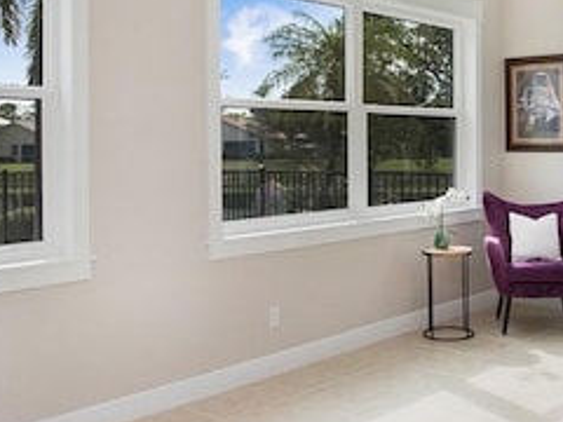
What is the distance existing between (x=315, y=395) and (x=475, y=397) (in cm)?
84

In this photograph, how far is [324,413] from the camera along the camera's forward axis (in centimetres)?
396

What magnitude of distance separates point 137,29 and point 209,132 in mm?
663

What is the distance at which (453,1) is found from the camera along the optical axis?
226 inches

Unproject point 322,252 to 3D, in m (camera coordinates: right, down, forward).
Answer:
(0.27, 0.25, 4.92)

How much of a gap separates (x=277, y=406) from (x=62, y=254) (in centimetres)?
130

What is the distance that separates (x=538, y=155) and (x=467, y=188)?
656mm

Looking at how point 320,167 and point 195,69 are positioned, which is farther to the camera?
point 320,167

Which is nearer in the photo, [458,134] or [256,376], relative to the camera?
[256,376]

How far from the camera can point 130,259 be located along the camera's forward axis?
3.98 m

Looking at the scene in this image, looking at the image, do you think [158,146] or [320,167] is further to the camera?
[320,167]

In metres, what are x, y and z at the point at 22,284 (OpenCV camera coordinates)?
(-1.09, 0.31, 3.62)

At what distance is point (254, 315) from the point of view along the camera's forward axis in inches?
179

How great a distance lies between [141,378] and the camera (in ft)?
13.3

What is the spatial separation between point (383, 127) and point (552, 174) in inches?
62.5

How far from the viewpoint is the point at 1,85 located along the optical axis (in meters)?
3.64

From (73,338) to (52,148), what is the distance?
0.87 metres

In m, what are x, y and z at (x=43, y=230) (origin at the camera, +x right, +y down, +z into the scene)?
(-1.07, 0.08, 3.80)

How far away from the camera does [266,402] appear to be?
418cm

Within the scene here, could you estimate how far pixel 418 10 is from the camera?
5.55 meters

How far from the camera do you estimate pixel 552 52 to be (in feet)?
19.7

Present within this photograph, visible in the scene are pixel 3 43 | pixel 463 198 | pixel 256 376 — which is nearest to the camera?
pixel 3 43

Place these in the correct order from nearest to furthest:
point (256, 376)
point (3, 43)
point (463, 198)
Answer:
1. point (3, 43)
2. point (256, 376)
3. point (463, 198)
